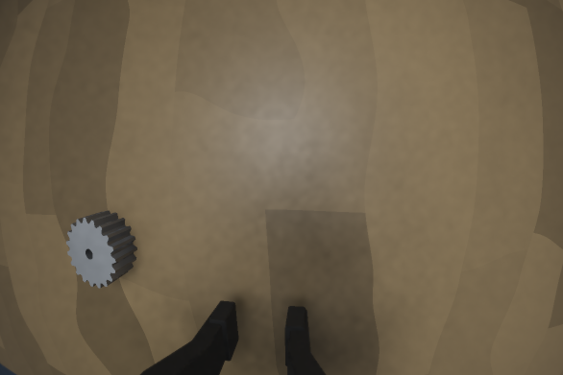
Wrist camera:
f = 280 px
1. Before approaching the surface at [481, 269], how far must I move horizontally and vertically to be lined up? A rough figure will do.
5 inches right / 1 inch up
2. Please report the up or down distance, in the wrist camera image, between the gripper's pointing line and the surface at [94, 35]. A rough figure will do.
6 inches up
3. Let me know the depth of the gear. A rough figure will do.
4 inches
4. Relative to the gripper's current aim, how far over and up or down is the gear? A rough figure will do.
3 inches left / 1 inch up
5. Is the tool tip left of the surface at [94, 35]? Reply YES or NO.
NO
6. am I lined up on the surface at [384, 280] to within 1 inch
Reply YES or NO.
NO
